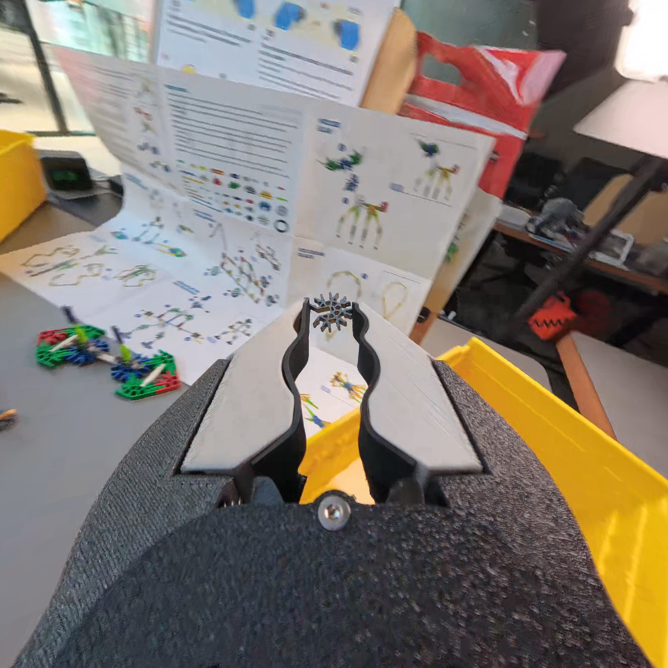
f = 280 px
In this picture, how far from the camera is the grey snowflake connector located at <332, 312> in millimetres?
Approximately 141 millimetres
Checking: how far is the red bag located at <480, 104> from my camera right now in millimetres?
Approximately 261 millimetres
how far away is the yellow bin located at <591, 479> from the red bag located at <480, 104>
[millimetres]
Approximately 380 millimetres
How long would a straight line from point <254, 455> to the grey snowflake connector located at <332, 312> be in millimetres?
Approximately 87 millimetres
What's the distance to the yellow bin located at <591, 479> from the camera position in millimetres?
Approximately 280 millimetres
What is the direct line distance between point <355, 45> and point <446, 120> in millimetres?
Approximately 136 millimetres
